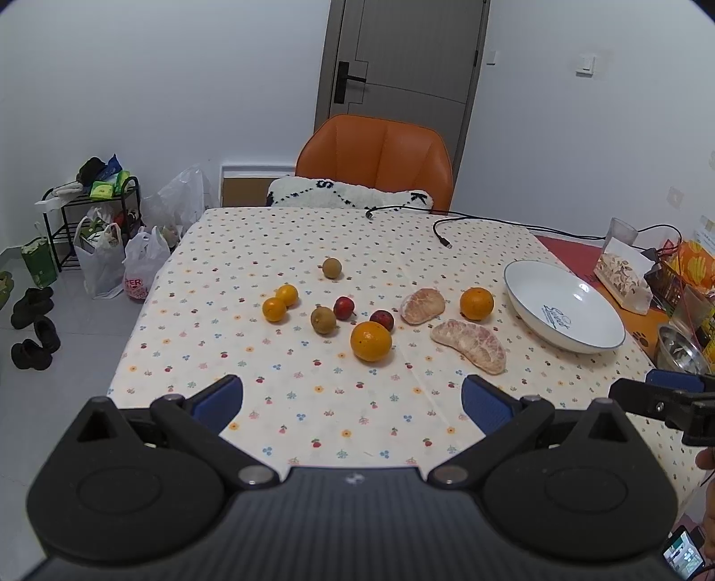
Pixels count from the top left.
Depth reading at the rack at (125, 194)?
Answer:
138.3 centimeters
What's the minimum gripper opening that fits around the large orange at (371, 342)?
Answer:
3.9 centimeters
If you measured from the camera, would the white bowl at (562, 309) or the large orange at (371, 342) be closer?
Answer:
the large orange
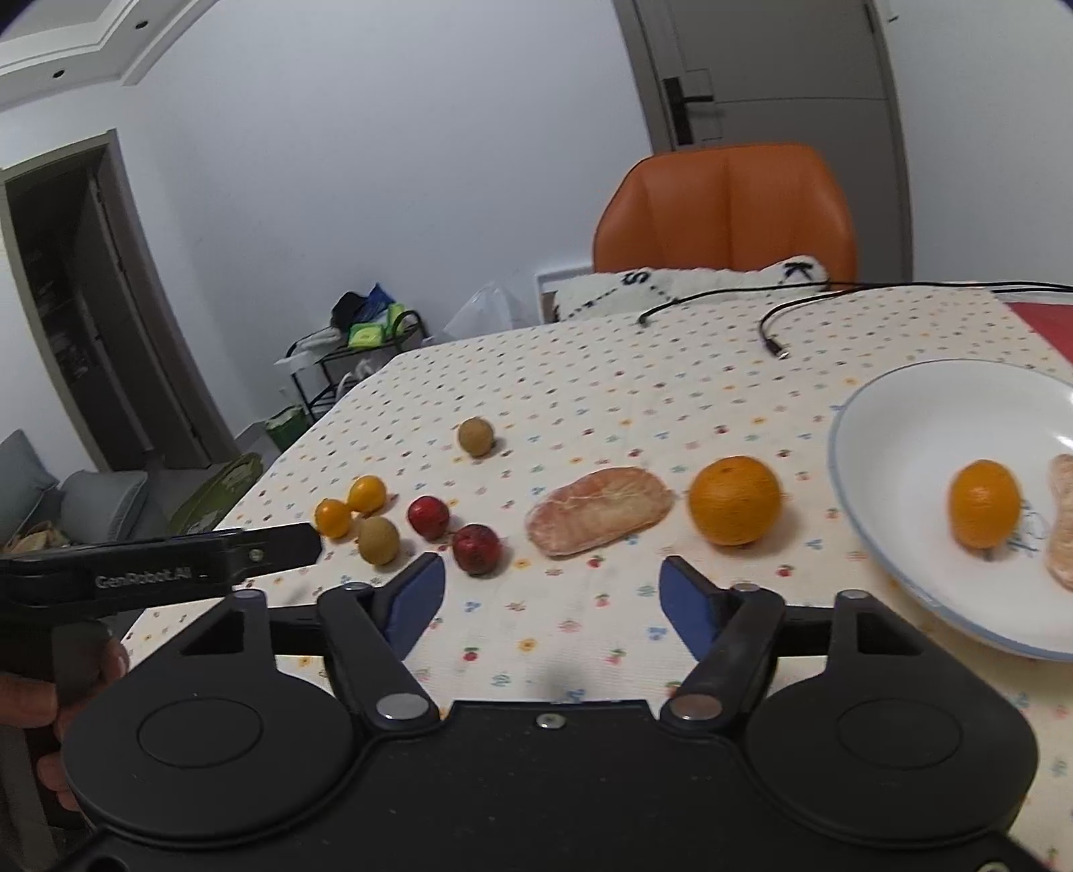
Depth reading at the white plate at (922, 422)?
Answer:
22.0 centimeters
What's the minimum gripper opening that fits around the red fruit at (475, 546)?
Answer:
2.4 centimeters
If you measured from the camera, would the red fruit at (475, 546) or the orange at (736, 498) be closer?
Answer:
the orange
